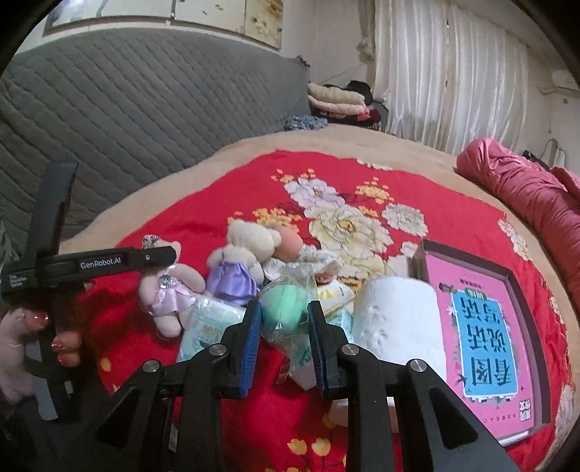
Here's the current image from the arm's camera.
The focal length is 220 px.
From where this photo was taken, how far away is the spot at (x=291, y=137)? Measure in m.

around 1.003 m

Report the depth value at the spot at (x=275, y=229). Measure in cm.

around 25.8 cm

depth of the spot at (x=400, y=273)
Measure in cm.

around 28.7 cm

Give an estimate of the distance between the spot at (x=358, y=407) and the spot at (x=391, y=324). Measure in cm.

around 11.6 cm

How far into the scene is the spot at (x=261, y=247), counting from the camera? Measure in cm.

around 23.5 cm

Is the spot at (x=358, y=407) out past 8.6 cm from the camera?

no

